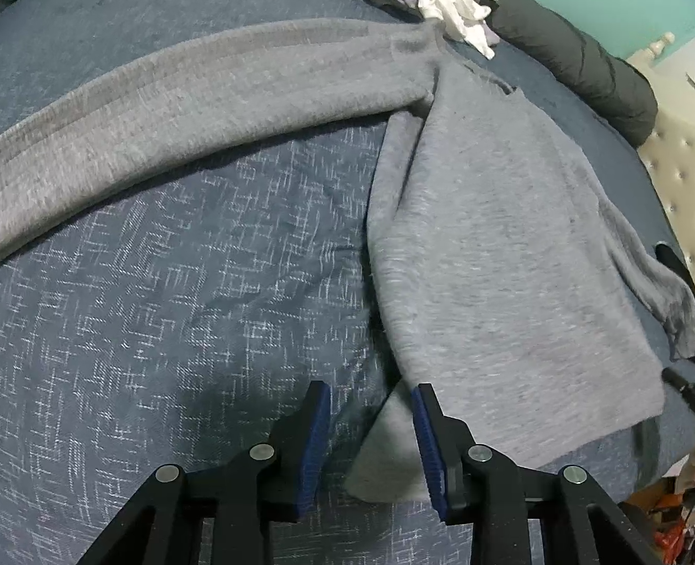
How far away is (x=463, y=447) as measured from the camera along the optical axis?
77 mm

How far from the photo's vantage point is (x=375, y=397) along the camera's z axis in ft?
0.628

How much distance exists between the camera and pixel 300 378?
18.1cm

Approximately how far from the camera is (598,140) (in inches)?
24.22

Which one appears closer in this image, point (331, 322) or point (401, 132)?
point (331, 322)

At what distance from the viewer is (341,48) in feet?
0.941

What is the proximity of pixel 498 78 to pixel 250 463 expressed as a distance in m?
0.610

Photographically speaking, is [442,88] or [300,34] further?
[442,88]

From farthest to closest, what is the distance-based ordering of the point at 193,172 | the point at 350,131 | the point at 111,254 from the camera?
the point at 350,131
the point at 193,172
the point at 111,254

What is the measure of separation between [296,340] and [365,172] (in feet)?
0.499

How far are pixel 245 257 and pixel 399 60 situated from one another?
30.3 cm

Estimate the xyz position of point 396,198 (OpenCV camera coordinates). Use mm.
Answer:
(38, -67, 247)

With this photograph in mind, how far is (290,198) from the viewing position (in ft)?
0.738

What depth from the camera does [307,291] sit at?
0.206 m

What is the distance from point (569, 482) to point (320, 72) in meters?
0.337

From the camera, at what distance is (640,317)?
39.0 cm

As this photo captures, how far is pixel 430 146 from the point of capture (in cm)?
26.6

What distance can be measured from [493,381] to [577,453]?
17.2cm

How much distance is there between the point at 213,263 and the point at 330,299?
0.259 feet

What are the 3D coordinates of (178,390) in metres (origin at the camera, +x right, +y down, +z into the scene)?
(-0.092, 0.056, 0.150)

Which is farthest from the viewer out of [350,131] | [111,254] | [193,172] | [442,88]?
[442,88]

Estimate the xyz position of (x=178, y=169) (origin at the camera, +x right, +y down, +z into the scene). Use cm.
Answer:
(-11.9, -8.0, 19.4)

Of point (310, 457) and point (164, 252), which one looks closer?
point (310, 457)
